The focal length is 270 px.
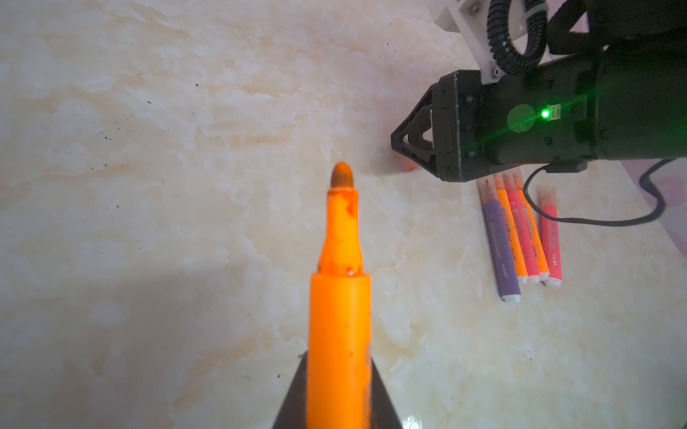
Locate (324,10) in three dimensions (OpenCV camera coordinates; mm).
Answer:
(-23, -233, 326)

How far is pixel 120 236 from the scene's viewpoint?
0.156 meters

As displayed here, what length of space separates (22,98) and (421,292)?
1.001 ft

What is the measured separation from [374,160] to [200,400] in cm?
21.5

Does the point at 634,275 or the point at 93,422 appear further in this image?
the point at 634,275

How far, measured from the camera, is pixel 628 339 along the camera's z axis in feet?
1.051

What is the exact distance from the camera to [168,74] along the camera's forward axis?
0.209m

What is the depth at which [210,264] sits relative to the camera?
0.170m

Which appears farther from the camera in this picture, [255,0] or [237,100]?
[255,0]

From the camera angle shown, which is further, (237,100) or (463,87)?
(237,100)

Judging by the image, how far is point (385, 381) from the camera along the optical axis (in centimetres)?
18.9

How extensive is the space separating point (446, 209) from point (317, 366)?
0.805ft

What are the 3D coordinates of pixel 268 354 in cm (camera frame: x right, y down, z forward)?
(-4.7, 8.0, 16.5)

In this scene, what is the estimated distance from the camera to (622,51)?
0.128 meters

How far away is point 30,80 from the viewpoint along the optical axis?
16.7 centimetres

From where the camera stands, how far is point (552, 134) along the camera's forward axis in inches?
6.01

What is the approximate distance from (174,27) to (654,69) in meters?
0.316

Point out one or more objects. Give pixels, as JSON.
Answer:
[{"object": "slim orange marker pen", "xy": [340, 304]}]
